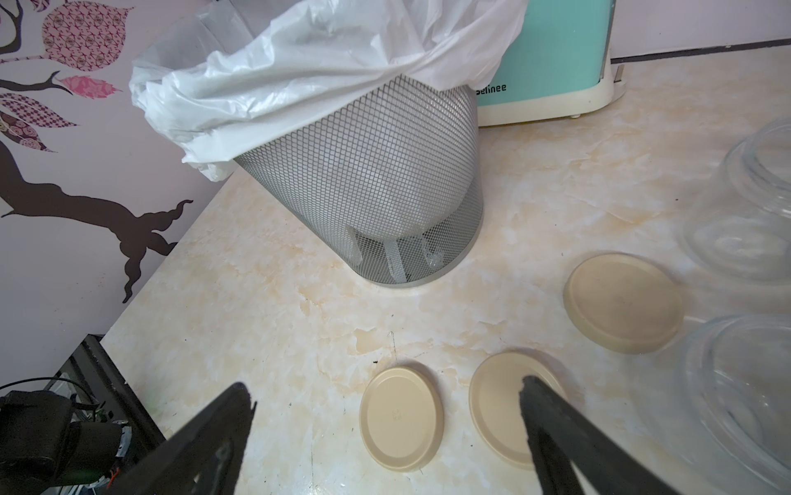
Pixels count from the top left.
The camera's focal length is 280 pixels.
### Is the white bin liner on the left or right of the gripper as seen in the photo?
left

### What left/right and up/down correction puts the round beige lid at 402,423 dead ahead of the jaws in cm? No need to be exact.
right: 2 / down: 19

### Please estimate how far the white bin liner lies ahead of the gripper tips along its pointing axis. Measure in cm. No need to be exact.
8

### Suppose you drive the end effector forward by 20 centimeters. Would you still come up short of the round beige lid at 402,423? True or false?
False.

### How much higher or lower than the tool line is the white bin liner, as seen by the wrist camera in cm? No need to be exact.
up: 10

